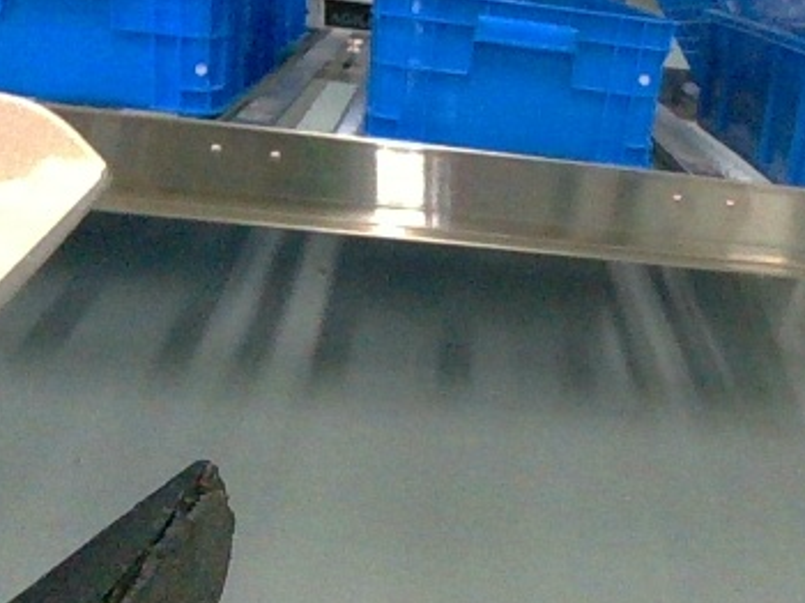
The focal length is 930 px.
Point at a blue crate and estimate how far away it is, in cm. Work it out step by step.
Location: (493, 60)
Edge pixels: (373, 44), (659, 79)
Apparent size = √((659 - 373)² + (79 - 44)²) = 288 px
Physical size ≈ 30.4 cm
Depth = focal length × physical size / apparent size = 930 × 30.4 / 288 = 98.2 cm
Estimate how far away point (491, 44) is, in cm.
96.0
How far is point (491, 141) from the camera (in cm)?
101.4
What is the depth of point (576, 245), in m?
0.984
